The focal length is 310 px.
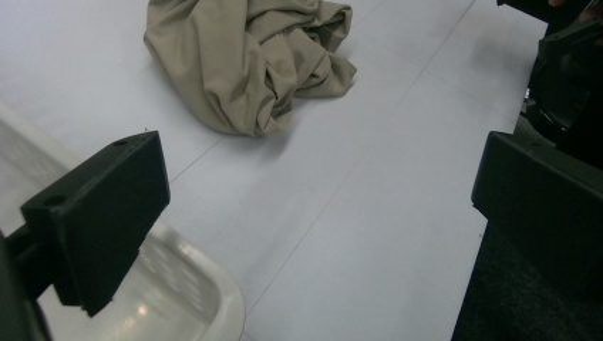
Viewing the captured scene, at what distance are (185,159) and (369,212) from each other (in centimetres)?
13.6

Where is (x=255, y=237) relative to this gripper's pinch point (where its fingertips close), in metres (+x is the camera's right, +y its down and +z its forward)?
(-0.034, 0.048, 0.089)

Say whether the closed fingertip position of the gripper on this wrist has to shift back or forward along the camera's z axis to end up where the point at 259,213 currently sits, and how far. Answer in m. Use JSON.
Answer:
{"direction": "forward", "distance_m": 0.099}

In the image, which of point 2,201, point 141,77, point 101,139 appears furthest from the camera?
point 141,77

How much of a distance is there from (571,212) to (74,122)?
26.7 cm

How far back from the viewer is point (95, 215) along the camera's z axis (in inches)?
2.38

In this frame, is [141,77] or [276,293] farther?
[141,77]

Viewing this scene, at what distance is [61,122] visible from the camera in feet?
0.701

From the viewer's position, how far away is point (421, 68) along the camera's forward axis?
333 mm

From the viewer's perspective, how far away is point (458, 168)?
267 mm

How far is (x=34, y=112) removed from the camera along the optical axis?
214 millimetres

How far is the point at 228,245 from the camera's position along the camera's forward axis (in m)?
0.191

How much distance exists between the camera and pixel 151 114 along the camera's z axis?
232 millimetres

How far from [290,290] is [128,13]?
288 mm

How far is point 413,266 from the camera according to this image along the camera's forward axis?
0.209 meters

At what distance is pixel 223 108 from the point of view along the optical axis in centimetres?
20.6

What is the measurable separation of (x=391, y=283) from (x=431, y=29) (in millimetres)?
325

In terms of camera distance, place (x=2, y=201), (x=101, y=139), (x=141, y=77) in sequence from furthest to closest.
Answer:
(x=141, y=77), (x=101, y=139), (x=2, y=201)

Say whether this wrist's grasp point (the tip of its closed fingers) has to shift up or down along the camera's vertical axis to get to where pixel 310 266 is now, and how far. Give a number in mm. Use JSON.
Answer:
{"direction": "down", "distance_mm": 65}

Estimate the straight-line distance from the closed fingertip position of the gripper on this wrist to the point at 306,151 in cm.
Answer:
13.4

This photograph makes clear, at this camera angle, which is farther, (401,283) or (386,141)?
(386,141)

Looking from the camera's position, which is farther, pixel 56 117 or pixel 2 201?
pixel 56 117

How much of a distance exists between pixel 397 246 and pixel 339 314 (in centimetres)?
6.3

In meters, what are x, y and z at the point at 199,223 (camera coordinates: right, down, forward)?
(-0.064, 0.033, 0.194)

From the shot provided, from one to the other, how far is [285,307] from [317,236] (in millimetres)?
49

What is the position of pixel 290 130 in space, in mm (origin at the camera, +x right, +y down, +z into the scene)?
(-9, -33, 250)

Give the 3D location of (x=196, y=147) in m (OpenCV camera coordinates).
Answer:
(-0.076, -0.017, 0.224)
